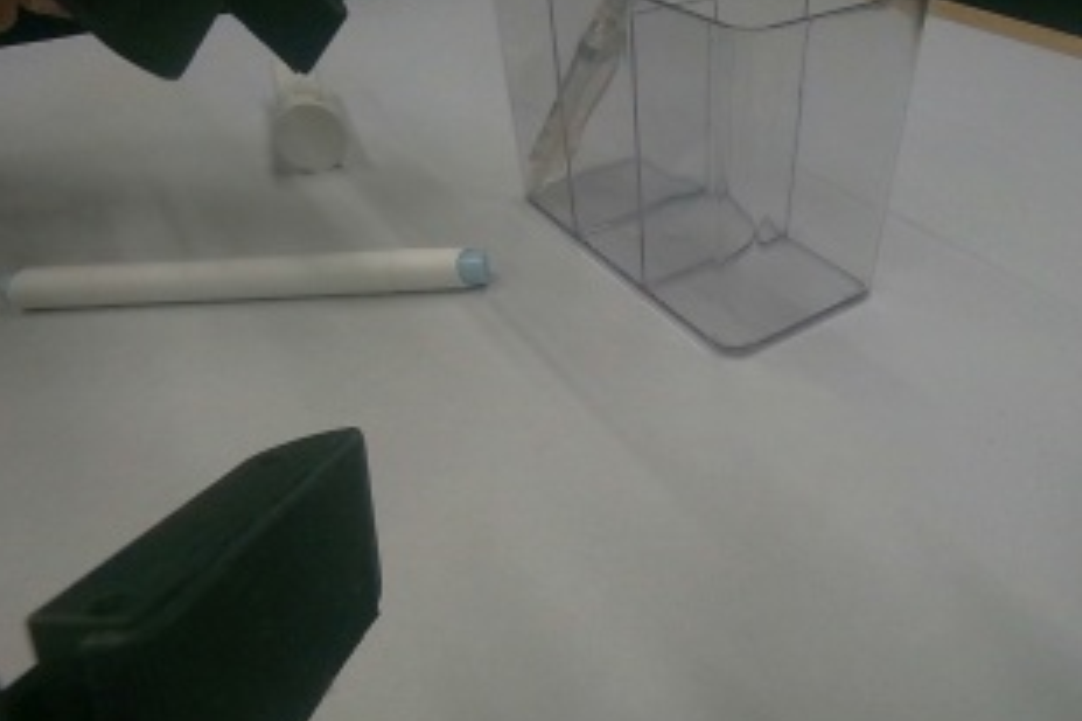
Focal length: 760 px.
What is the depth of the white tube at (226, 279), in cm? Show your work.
Actual size ≈ 14.6 cm
Edge pixels: (5, 290), (487, 267)
Size in pixels = √((487 - 5)² + (290 - 267)²) = 483 px
Depth = focal length × actual size / size in pixels = 760 × 14.6 / 483 = 23.0 cm
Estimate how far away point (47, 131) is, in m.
0.34
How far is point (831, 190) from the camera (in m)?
0.20
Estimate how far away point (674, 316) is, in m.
0.23
